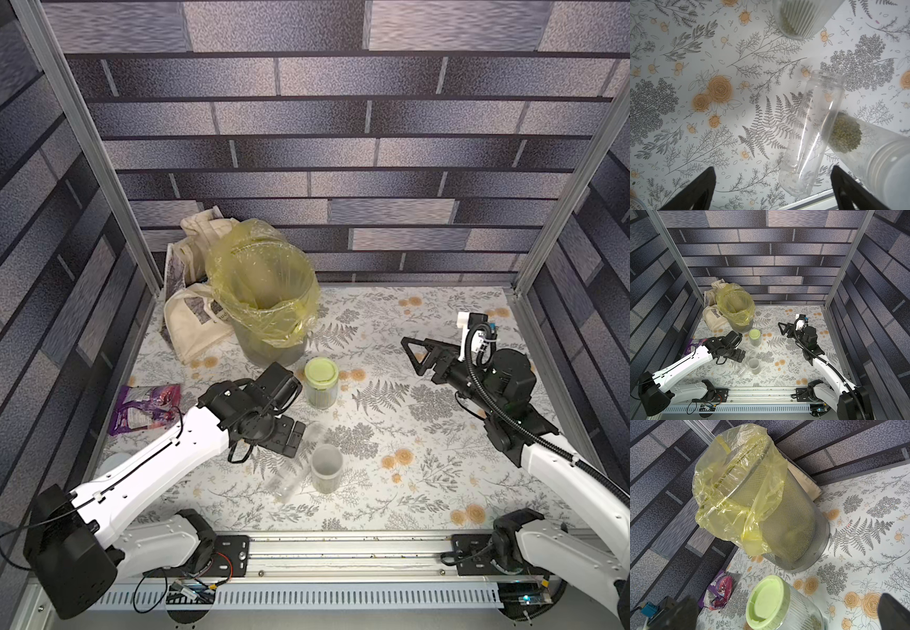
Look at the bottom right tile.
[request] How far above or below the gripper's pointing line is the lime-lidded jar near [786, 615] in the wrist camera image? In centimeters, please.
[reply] down by 18.0
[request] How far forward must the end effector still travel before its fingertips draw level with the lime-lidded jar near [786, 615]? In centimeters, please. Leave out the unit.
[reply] 11.2
